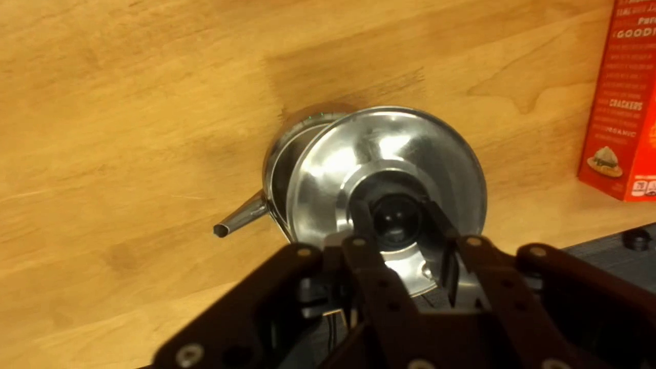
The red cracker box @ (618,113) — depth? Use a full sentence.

The red cracker box @ (618,113) appears at a camera distance of 12.6in.

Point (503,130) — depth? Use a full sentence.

Point (503,130) appears at a camera distance of 13.9in.

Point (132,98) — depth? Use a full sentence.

Point (132,98) appears at a camera distance of 12.9in.

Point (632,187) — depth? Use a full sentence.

Point (632,187) appears at a camera distance of 12.4in.

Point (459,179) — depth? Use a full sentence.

Point (459,179) appears at a camera distance of 6.9in.

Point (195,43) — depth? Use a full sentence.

Point (195,43) appears at a camera distance of 12.4in.

